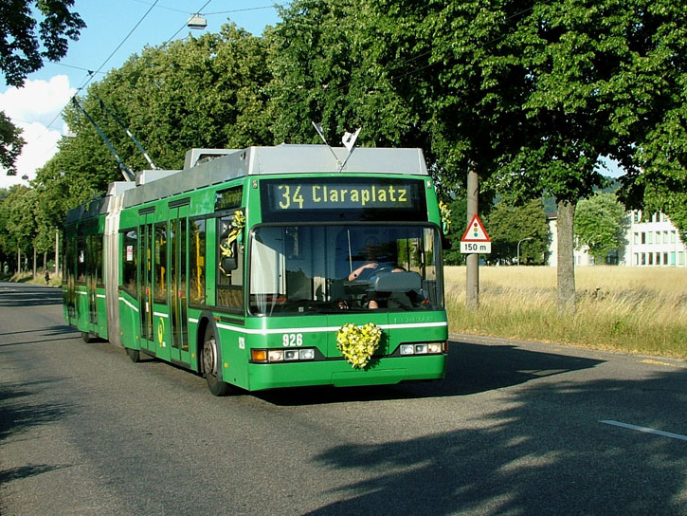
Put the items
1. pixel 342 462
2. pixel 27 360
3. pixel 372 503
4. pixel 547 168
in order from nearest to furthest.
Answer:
1. pixel 372 503
2. pixel 342 462
3. pixel 27 360
4. pixel 547 168

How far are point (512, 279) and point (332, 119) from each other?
95.1 ft

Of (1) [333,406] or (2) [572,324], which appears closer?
(1) [333,406]

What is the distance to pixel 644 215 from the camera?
22037 mm

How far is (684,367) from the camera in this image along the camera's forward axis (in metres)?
15.1

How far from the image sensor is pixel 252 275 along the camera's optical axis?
10.6 metres

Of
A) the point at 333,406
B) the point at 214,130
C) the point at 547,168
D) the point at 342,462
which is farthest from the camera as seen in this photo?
the point at 214,130

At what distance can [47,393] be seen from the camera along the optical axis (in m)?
13.2

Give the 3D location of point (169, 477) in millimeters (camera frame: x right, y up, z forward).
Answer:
(-1361, -1712, 7747)

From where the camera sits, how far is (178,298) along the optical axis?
13.5 metres

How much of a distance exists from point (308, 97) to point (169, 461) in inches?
973

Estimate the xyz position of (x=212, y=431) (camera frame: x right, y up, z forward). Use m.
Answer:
(-1.29, -1.70, 9.75)

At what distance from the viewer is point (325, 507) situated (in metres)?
6.58

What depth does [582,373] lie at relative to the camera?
1407 cm

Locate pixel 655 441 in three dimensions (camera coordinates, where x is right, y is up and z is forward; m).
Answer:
(2.71, -1.59, 8.49)

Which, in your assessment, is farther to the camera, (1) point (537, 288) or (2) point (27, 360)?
(1) point (537, 288)

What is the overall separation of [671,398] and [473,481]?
16.4 ft

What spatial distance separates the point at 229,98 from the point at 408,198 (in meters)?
34.9

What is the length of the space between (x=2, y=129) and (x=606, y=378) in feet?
135

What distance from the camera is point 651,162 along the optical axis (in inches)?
792

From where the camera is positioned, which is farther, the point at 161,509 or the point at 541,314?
the point at 541,314

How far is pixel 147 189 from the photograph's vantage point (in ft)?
52.7

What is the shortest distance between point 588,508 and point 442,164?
2417cm
